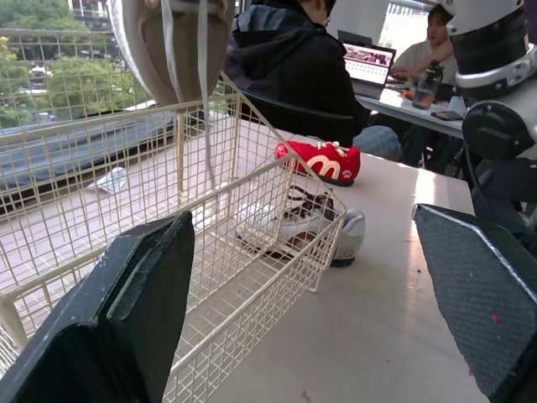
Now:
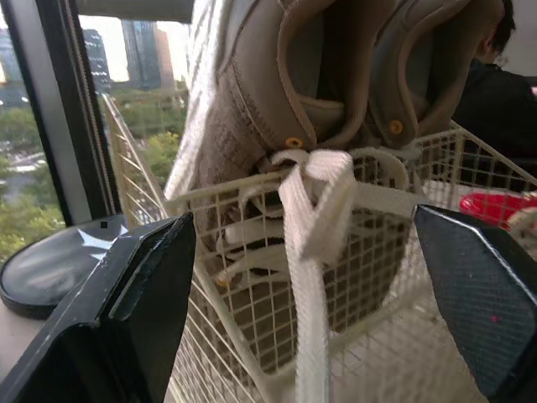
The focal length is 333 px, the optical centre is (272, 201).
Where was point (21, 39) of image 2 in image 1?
out of view
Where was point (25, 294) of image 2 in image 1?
out of view
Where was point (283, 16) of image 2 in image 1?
out of view
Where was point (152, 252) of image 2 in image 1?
on the gripper
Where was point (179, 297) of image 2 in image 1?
on the gripper
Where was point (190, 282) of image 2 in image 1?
on the gripper
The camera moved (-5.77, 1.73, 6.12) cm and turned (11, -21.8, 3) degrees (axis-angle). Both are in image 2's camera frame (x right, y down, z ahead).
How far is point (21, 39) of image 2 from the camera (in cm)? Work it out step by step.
Same point in image 1: out of view, so can't triangulate
Depth ~ 80.1 cm
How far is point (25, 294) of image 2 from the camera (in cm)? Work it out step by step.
Same point in image 1: out of view, so can't triangulate
Depth ~ 35.6 cm
